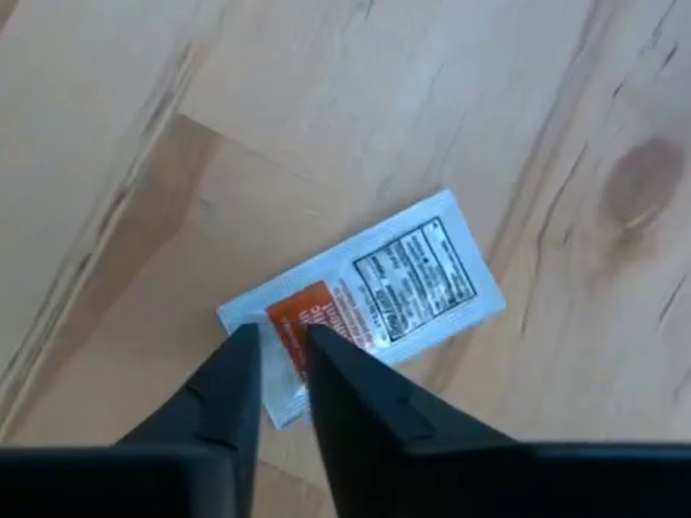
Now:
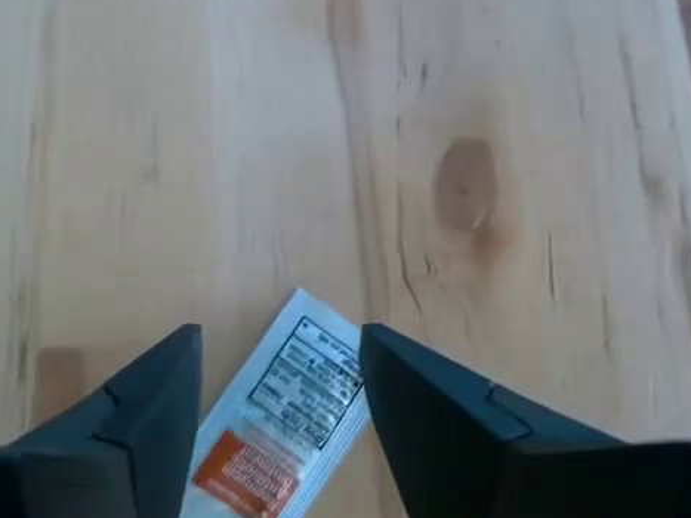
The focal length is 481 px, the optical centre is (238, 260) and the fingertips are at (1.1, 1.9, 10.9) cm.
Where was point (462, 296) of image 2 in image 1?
[580, 280]
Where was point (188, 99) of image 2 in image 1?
out of view
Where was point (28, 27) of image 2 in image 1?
out of view
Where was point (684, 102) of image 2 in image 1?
out of view
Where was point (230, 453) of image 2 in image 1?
[312, 303]
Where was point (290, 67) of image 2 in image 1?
out of view
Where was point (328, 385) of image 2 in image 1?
[428, 289]
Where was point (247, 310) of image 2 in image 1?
[387, 188]
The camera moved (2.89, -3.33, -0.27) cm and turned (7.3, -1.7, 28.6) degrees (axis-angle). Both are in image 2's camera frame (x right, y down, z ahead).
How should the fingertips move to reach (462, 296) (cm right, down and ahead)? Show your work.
Match in image 1: (580, 280)
Lens distortion: small
Corrected for the turn = (580, 280) rotated by (-7.3, 1.7, -28.6) degrees = (580, 168)
Shift in y = 168 - 296 = -128 px
Pixels from centre = 168 - 260 = -92 px
Depth = (focal length * move down - pixels from centre * move ahead) / shift = (481 * (-3.33) - (-92) * (-0.27)) / (-128) = (-1601.73 - 24.84) / (-128) = -1626.57 / (-128) = 12.7 cm
Right of the camera = (x - centre x) * depth / focal length = (462 - 238) * 12.7 / 481 = 5.9 cm
Down from the camera = (y - centre y) * depth / focal length = (296 - 260) * 12.7 / 481 = 1.0 cm
From the fingertips = (right, down, depth) - fingertips = (5.9, 1.0, 12.7) - (1.1, 1.9, 10.9) = (4.8, -0.9, 1.8) cm
Between the fingers? no
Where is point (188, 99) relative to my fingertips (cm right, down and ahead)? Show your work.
Match in image 1: out of view, so can't triangulate
Depth ≈ 13.1 cm
Right of the camera = (x - centre x) * depth / focal length = (188 - 238) * 13.1 / 481 = -1.4 cm
Down from the camera = (y - centre y) * depth / focal length = (99 - 260) * 13.1 / 481 = -4.4 cm
From the fingertips = (right, down, depth) - fingertips = (-1.4, -4.4, 13.1) - (1.1, 1.9, 10.9) = (-2.5, -6.3, 2.2) cm
Between the fingers? no
